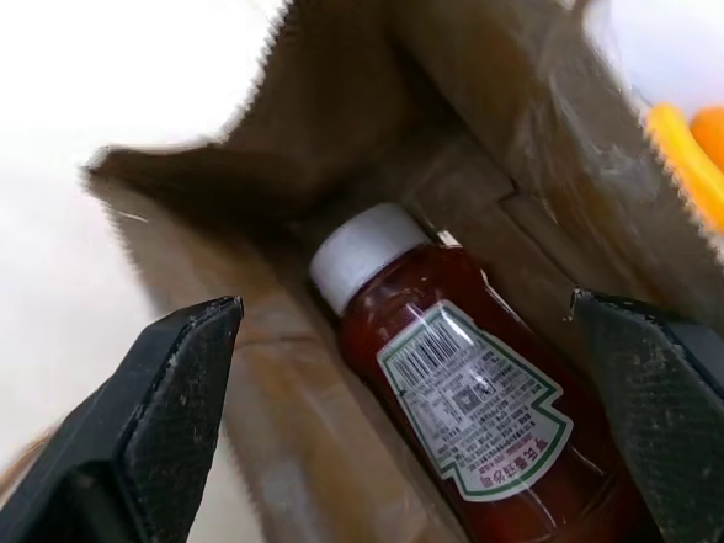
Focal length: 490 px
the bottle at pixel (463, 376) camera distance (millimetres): 129
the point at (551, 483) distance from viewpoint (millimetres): 113
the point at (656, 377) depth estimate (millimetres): 74
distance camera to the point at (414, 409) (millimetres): 134
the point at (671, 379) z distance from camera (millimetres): 70
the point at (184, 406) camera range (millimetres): 72
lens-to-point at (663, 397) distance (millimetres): 72
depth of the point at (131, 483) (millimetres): 58
